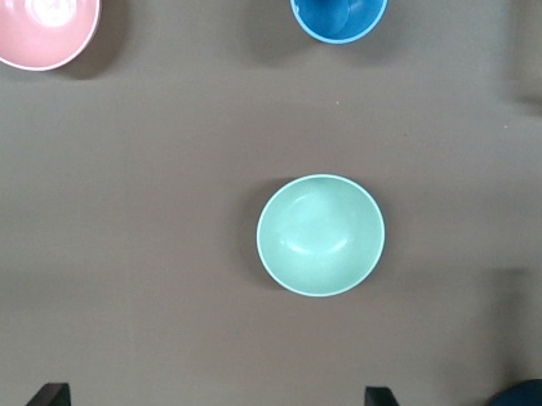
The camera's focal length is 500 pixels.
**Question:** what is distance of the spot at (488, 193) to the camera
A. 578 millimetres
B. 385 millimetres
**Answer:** A

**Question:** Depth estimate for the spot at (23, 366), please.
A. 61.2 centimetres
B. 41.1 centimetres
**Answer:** A

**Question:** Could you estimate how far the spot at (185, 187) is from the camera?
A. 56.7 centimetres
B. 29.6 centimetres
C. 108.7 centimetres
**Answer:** A

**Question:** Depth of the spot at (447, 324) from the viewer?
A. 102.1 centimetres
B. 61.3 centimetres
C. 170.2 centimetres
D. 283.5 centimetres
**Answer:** B

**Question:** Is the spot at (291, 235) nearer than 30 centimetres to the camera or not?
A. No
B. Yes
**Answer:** A

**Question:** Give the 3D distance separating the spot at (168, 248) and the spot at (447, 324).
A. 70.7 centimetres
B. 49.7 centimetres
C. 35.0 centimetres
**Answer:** C

